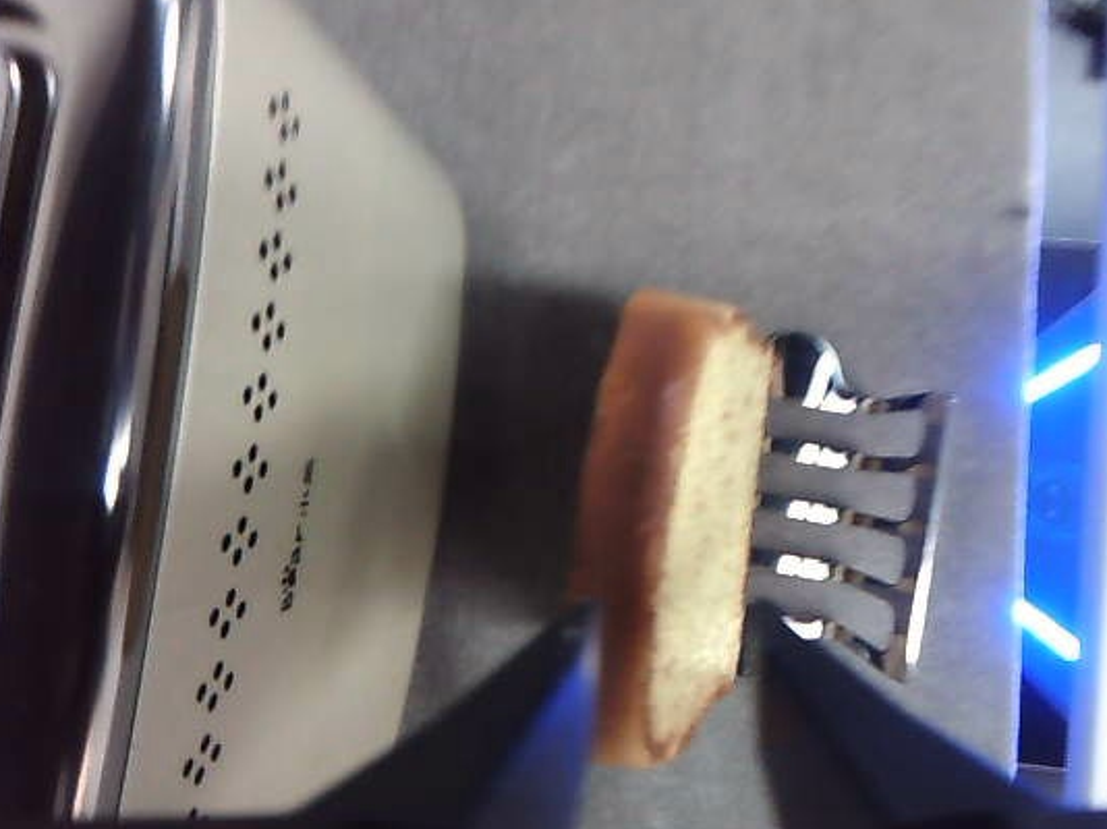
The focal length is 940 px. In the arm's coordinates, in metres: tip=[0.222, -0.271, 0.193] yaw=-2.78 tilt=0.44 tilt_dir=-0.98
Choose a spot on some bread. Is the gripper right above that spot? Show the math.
Bread: at (683, 396)
Going straight down, the gripper lands at: (707, 590)
Gap right in the image: about -0.002 m
Gap up in the image: about 0.039 m
Image right, in the arm's axes = (cos(yaw), sin(yaw)) = (cos(-2.78), sin(-2.78)) = (-0.935, -0.354)
Image up, in the arm's axes = (-sin(yaw), cos(yaw)) = (0.354, -0.935)
Move = gap right * image right + gap up * image up = -0.002 * (-0.935, -0.354) + 0.039 * (0.354, -0.935) = (0.016, -0.036) m
Goal = tip + move = (0.222, -0.271) + (0.016, -0.036) = (0.238, -0.307) m
Length of the move = sqrt(0.016^2 + (-0.036)^2) = 0.039 m
Lined up (within 0.02 m)? 0.039 >= 0.02, so no
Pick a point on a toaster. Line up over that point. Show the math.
Toaster: at (231, 243)
Going straight down, the gripper lands at: (707, 590)
Gap right in the image: about -0.078 m
Gap up in the image: about 0.064 m
Image right, in the arm's axes = (cos(yaw), sin(yaw)) = (cos(-2.78), sin(-2.78)) = (-0.935, -0.354)
Image up, in the arm's axes = (-sin(yaw), cos(yaw)) = (0.354, -0.935)
Move = gap right * image right + gap up * image up = -0.078 * (-0.935, -0.354) + 0.064 * (0.354, -0.935) = (0.096, -0.032) m
Goal = tip + move = (0.222, -0.271) + (0.096, -0.032) = (0.318, -0.303) m
Length of the move = sqrt(0.096^2 + (-0.032)^2) = 0.101 m
Lined up already (within 0.02 m)? 0.101 >= 0.02, so no
